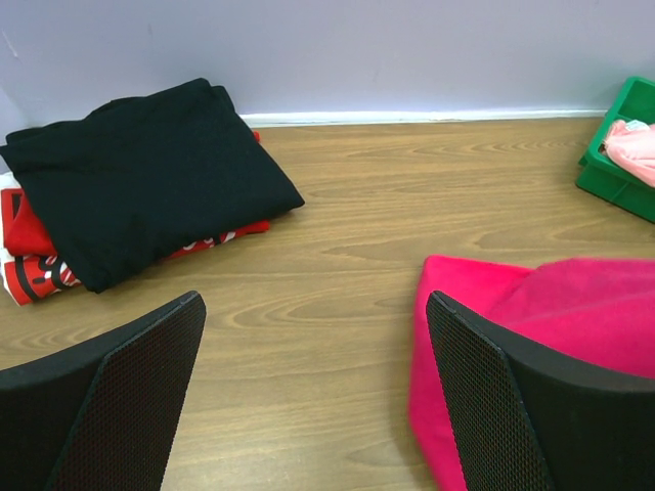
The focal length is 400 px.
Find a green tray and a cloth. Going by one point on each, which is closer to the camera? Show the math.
Green tray: at (604, 179), depth ≈ 52.7 cm
Cloth: at (160, 171), depth ≈ 45.6 cm
Compare the depths: 45.6 < 52.7
Answer: cloth
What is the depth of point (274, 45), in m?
0.539
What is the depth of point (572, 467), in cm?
6.3
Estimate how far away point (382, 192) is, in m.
0.536
